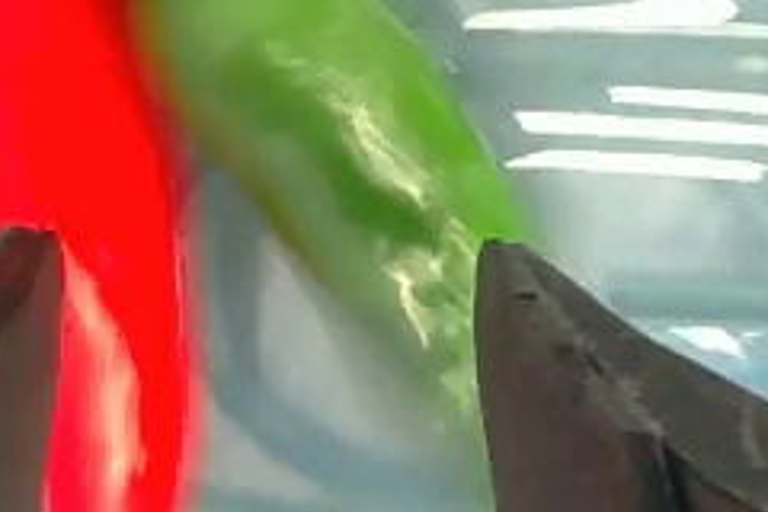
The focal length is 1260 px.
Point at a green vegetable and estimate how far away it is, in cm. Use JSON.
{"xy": [296, 78], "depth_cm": 16.7}
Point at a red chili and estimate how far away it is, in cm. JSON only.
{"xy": [40, 88], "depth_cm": 16.8}
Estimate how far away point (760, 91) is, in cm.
19.4
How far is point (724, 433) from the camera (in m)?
0.09
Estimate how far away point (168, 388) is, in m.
0.18
